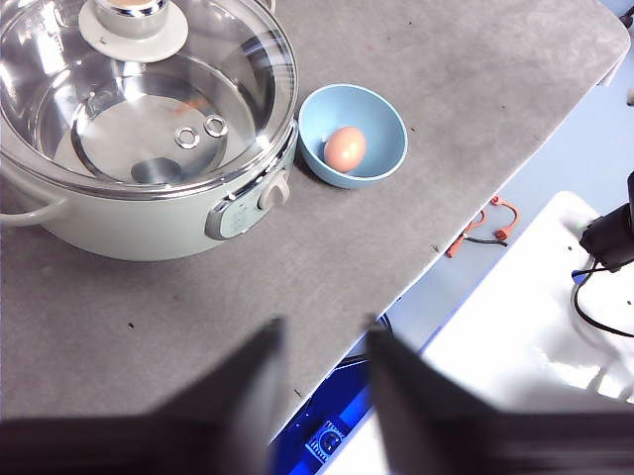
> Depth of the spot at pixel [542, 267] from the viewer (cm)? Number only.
57
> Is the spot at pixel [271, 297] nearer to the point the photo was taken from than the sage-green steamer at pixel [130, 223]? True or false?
false
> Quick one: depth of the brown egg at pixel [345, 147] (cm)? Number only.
47
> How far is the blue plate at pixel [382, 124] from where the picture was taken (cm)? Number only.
49
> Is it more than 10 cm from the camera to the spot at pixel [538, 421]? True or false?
false
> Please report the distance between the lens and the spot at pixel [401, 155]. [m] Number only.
0.46
